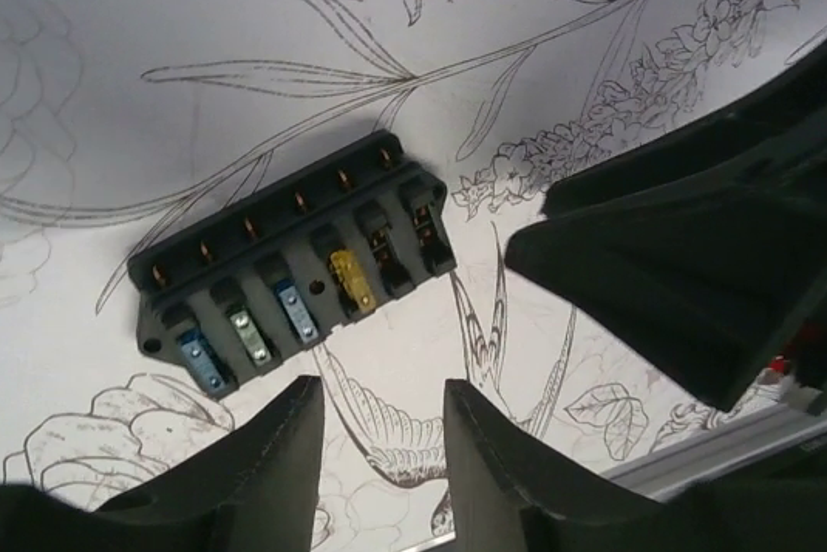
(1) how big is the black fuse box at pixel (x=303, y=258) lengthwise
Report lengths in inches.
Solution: I make the black fuse box at pixel (x=303, y=258) about 4.3 in.
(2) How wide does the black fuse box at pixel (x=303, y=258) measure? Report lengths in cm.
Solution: Maybe 4.8 cm.
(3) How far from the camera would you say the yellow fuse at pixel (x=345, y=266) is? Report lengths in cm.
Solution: Maybe 18.5 cm.
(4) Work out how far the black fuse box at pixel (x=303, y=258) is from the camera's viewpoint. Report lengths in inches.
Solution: I'd estimate 7.2 in.
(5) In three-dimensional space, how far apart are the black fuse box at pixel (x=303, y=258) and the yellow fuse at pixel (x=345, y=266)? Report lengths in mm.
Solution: Roughly 13 mm.
